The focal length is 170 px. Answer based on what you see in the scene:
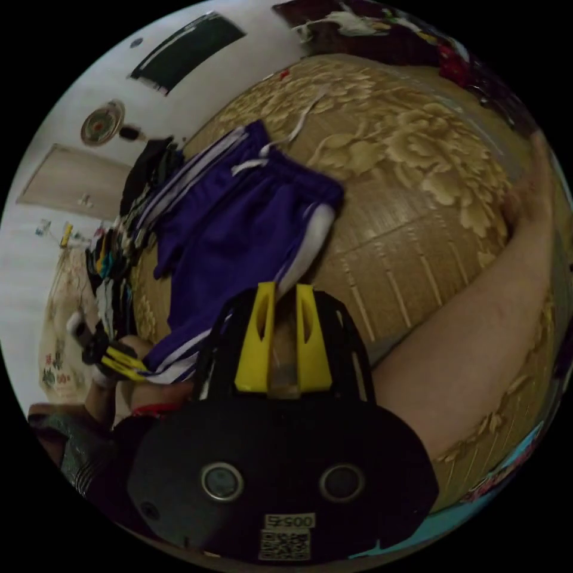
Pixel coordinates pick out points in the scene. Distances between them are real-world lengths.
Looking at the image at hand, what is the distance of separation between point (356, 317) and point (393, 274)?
0.074 m

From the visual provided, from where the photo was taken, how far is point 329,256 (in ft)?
0.748

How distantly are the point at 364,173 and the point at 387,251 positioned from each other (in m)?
0.128

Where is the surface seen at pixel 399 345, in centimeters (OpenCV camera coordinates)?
(13.2, 6.5, 16.7)

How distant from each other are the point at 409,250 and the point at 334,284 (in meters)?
0.112

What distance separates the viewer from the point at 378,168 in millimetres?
193

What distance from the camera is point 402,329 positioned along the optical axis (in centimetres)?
18.3

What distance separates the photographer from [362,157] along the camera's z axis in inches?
7.99

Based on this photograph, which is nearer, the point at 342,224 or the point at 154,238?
the point at 342,224

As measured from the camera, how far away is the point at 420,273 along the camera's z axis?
0.174 m

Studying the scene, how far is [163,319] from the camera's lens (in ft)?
1.502

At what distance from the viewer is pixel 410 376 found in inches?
4.64

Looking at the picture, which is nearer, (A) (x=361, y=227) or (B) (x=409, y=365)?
(B) (x=409, y=365)

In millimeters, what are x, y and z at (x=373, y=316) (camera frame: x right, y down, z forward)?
(111, 32, 200)

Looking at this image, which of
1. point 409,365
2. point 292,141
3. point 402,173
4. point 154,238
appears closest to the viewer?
point 409,365

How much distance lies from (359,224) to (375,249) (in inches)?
1.68

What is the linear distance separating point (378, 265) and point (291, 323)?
0.485 feet

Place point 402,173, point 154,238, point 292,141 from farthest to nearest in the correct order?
1. point 154,238
2. point 292,141
3. point 402,173

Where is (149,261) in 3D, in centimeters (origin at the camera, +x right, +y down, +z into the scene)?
(-58.0, -12.4, 54.7)

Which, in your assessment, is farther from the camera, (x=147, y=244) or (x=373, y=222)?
(x=147, y=244)

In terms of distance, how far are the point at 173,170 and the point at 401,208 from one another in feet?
2.299

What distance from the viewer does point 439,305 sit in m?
0.163

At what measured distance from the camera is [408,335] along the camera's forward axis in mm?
173
